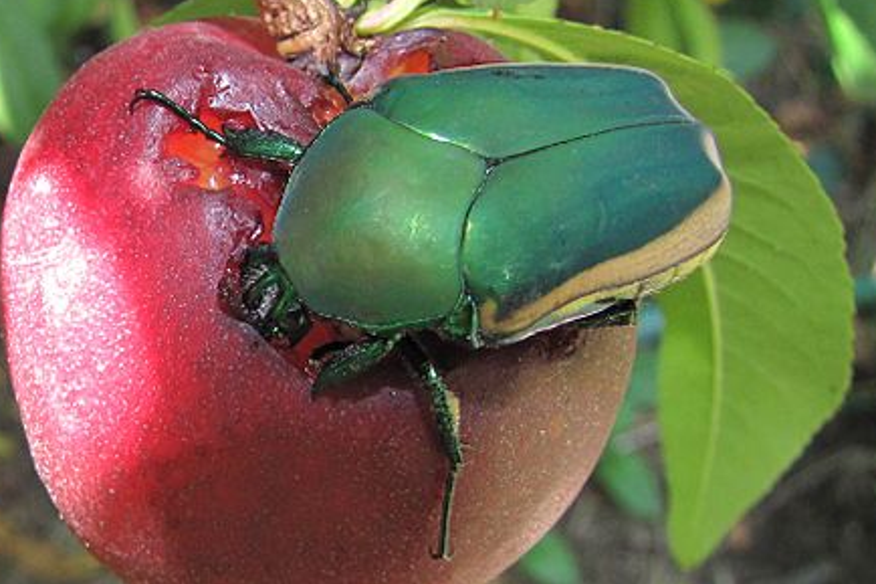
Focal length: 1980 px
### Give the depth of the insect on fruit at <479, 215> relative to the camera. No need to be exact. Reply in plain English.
The insect on fruit at <479, 215> sits 131 millimeters from the camera.

